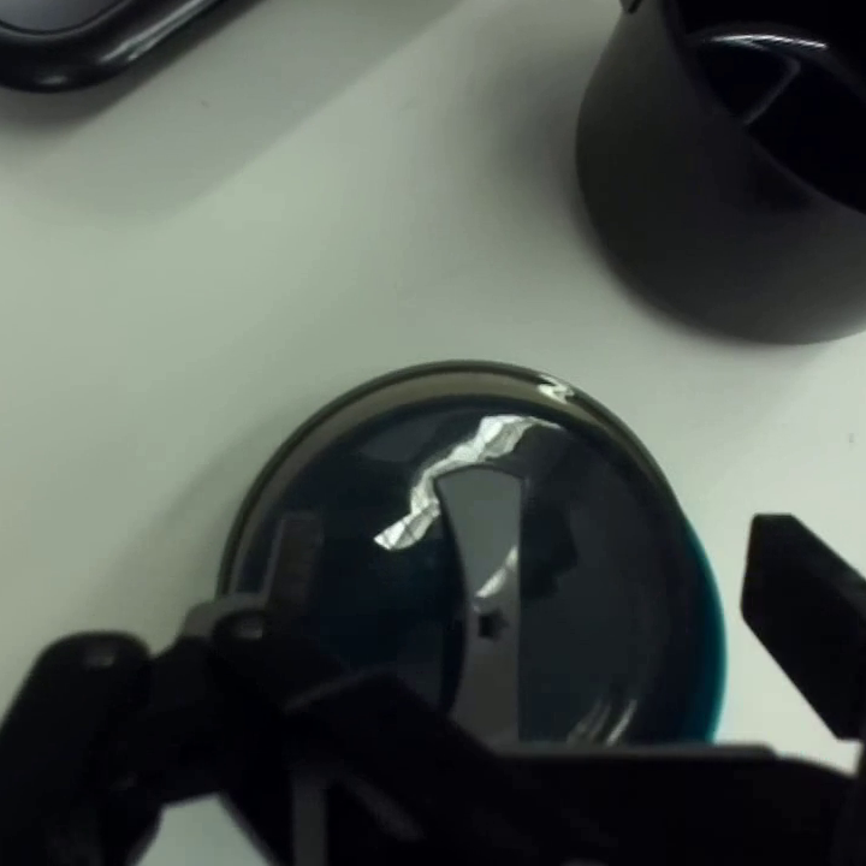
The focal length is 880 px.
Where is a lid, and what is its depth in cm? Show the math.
Location: (505, 581)
Endpoints: (294, 434), (720, 670)
Span in the image = sqrt((720 - 294)^2 + (670 - 434)^2) = 487 px
True span: about 10.9 cm
Distance from the camera = focal length * true span / span in the image = 880 * 10.9 / 487 = 19.7 cm
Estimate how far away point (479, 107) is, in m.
0.26
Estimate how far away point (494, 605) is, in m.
0.19
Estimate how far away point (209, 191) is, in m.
0.25
